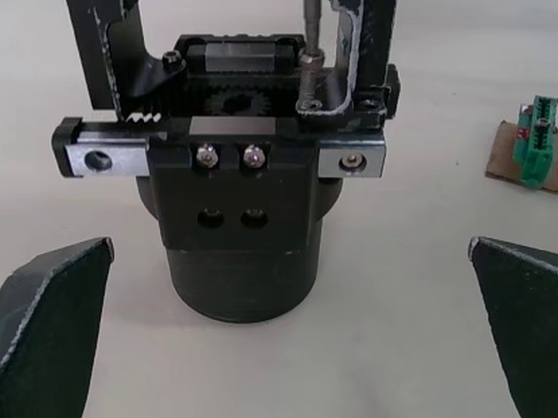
Query: If I'm looking through this camera, how far away is the green terminal block seen at x=537, y=122? Round it. Write numbers in words.
Result: twenty centimetres
